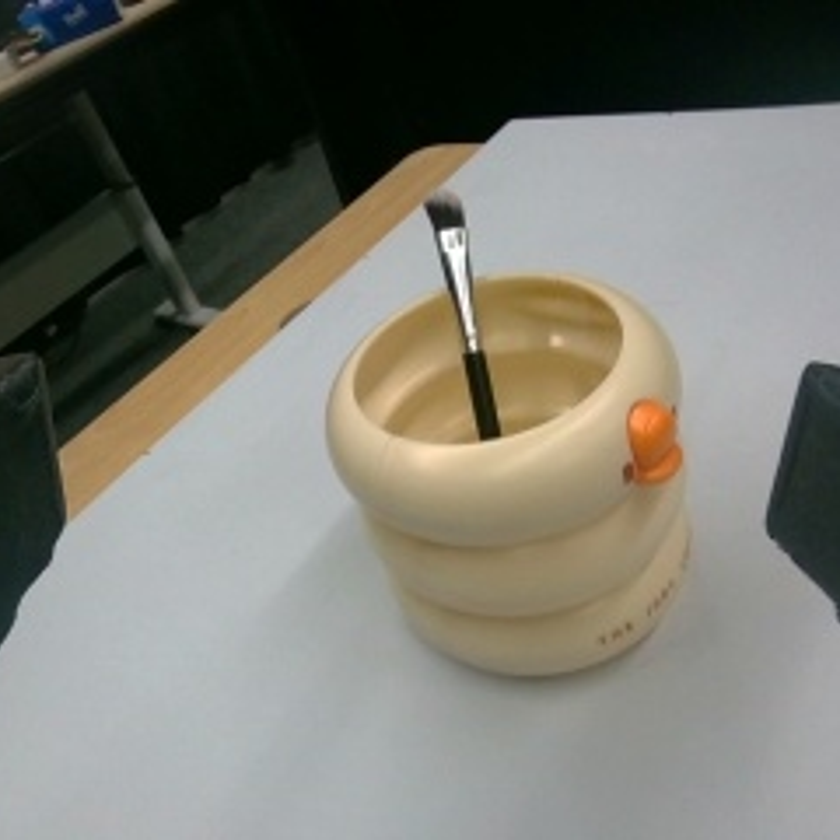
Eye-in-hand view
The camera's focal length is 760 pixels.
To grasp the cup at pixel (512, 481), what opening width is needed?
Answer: 12.0 centimeters
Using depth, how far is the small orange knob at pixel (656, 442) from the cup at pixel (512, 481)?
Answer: 3.6 centimeters
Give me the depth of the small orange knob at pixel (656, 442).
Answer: 18.6 centimeters
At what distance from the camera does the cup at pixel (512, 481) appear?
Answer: 18.9 centimeters
